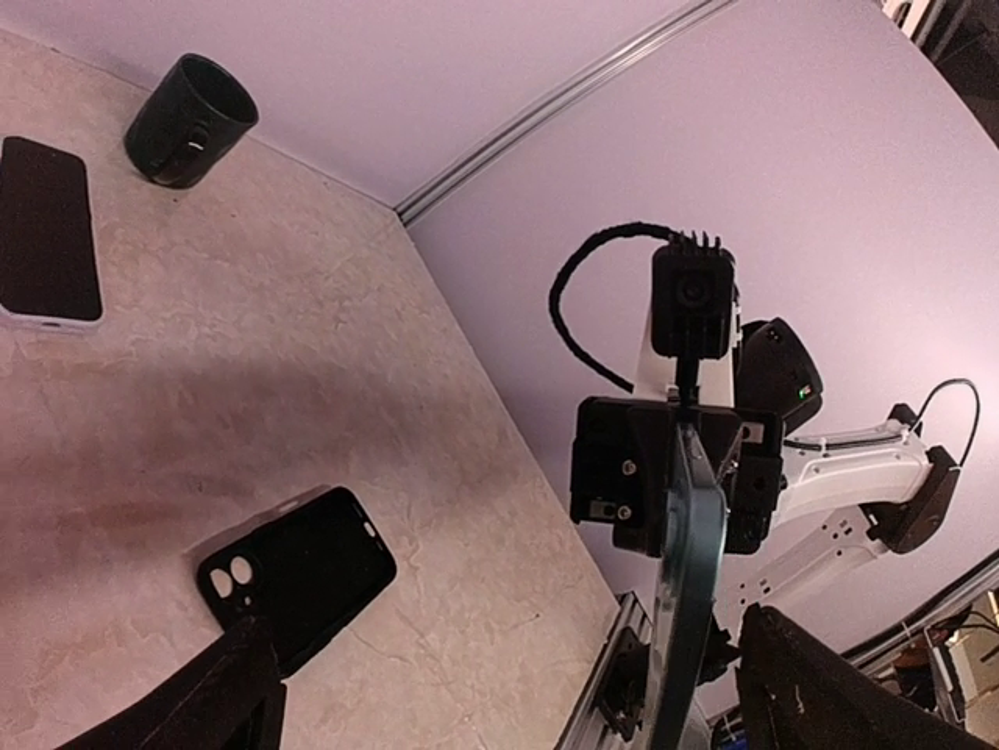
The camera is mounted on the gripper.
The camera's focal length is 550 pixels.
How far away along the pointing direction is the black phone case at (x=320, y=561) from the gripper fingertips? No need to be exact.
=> 18 cm.
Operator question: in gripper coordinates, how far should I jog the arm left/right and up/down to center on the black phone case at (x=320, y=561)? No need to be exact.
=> Left 11 cm, down 16 cm.
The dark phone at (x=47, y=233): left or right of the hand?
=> Left.
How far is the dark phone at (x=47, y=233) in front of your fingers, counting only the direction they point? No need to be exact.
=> 19 cm.
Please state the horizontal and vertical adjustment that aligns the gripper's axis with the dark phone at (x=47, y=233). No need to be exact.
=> Left 27 cm, up 6 cm.
